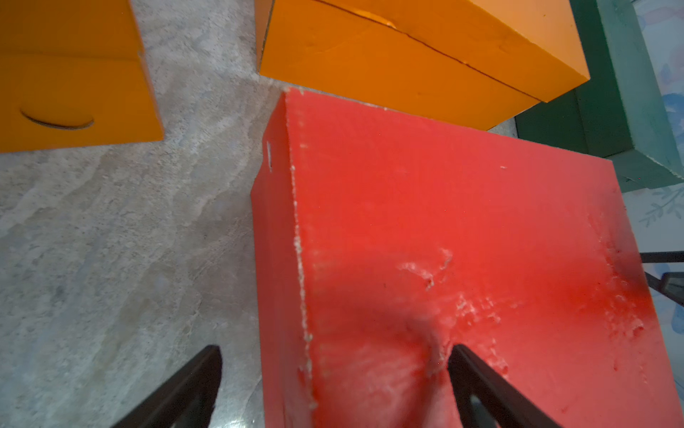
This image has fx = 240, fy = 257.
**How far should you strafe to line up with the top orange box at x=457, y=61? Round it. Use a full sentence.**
The arm's lateral step to align the jaws with the top orange box at x=457, y=61 is 11cm to the right.

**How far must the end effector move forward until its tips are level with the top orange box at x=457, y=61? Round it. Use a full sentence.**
Looking down the gripper's axis, the fingertips are behind the top orange box at x=457, y=61 by 20cm.

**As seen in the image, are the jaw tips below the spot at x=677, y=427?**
No.

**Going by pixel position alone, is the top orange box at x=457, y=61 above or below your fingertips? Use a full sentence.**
In the photo, the top orange box at x=457, y=61 is above the fingertips.

